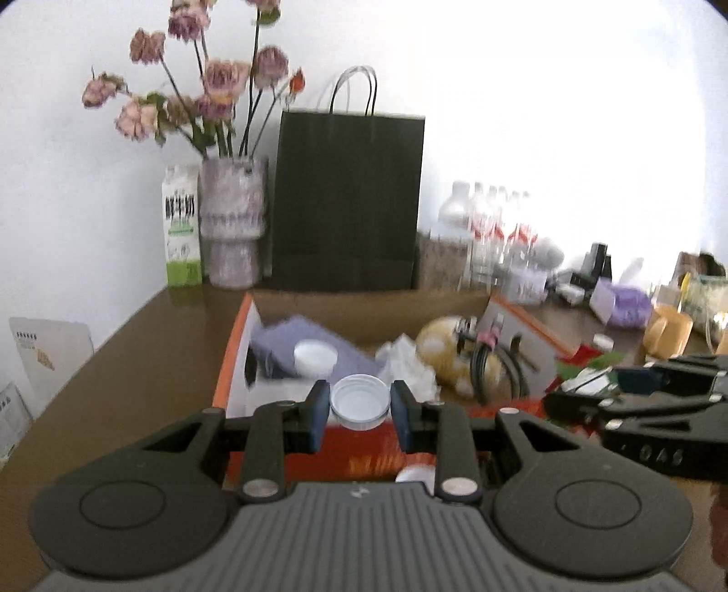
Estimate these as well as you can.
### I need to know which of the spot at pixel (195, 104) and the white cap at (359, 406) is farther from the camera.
the spot at pixel (195, 104)

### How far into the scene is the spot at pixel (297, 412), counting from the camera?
4.1 inches

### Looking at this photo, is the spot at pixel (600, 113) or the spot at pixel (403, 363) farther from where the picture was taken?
the spot at pixel (600, 113)

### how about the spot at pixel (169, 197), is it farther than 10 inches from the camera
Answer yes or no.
yes

